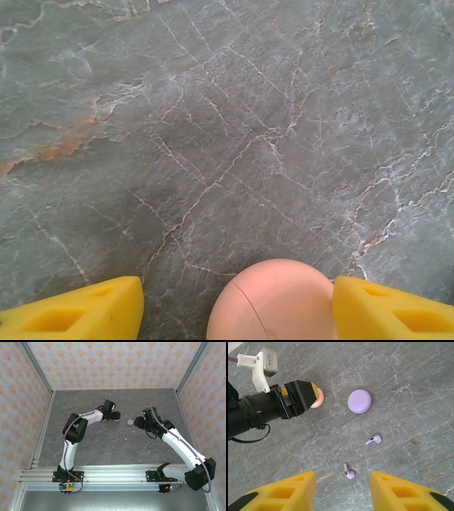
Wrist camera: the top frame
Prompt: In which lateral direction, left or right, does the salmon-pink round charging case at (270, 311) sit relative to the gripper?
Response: The side of the gripper that the salmon-pink round charging case at (270, 311) is on is the right.

